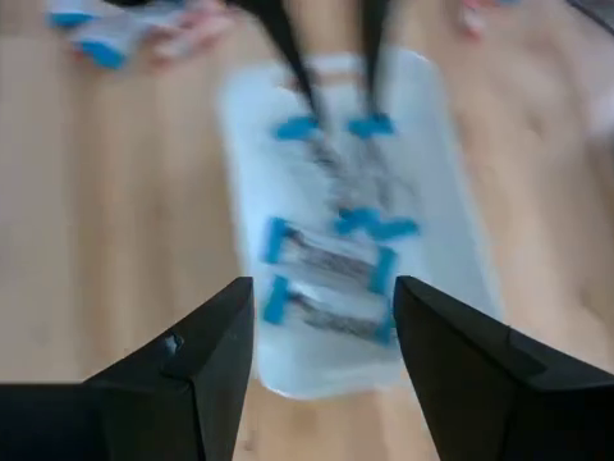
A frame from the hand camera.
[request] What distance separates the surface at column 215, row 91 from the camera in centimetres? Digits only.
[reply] 33.4
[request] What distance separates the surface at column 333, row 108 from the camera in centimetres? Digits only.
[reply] 30.7
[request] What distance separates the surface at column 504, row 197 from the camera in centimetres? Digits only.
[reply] 33.3
